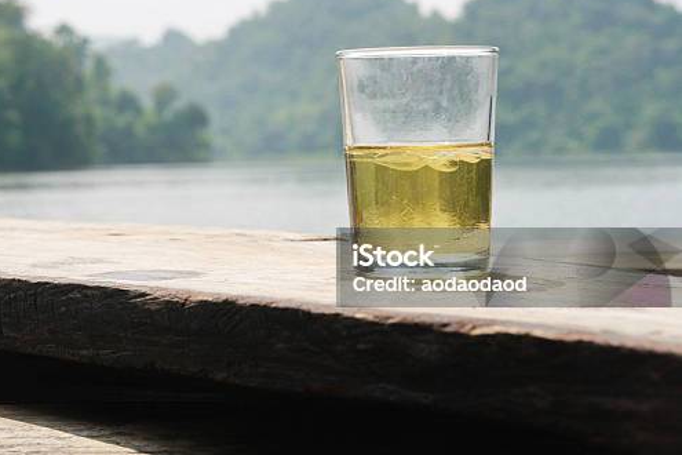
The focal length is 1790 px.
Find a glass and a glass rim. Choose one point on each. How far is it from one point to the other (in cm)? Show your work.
Glass: pixel (422, 144), depth ≈ 79.6 cm
Glass rim: pixel (418, 51), depth ≈ 79.7 cm
Gap in the image plane ≈ 4.1 cm
Depth gap = 79.7 − 79.6 = 0.1 cm
Total distance = √(gap in the image plane² + depth gap²) = √(4.1² + 0.1²) = 4.1 cm
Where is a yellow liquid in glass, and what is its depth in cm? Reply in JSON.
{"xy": [425, 192], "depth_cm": 79.1}
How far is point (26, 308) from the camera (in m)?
0.856
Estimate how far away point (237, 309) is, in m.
0.759
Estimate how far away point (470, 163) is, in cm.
79.7
